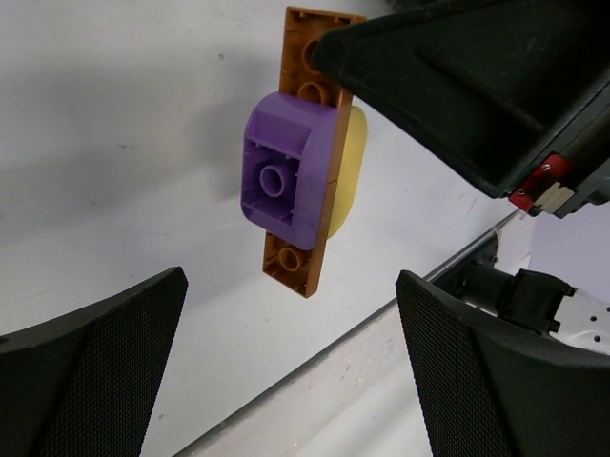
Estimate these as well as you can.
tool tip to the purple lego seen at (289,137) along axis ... 3.8 centimetres.
